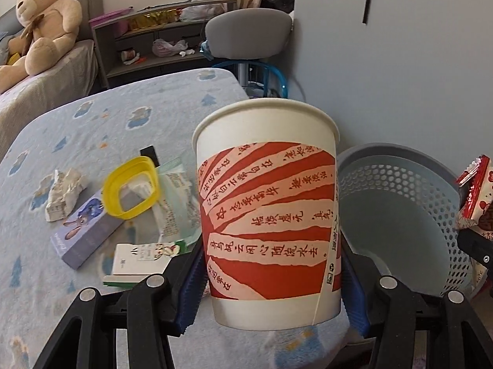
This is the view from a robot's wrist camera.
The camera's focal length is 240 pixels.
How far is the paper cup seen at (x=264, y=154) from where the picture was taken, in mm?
It's roughly 84 millimetres from the lens.
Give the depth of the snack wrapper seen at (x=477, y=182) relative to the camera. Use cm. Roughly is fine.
It's roughly 12 centimetres from the lens.
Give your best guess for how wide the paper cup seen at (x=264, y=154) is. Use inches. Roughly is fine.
2 inches
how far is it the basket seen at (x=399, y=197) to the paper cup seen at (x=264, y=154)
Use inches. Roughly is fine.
It comes to 15 inches.
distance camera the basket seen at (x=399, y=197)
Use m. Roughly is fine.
Close to 0.39 metres.
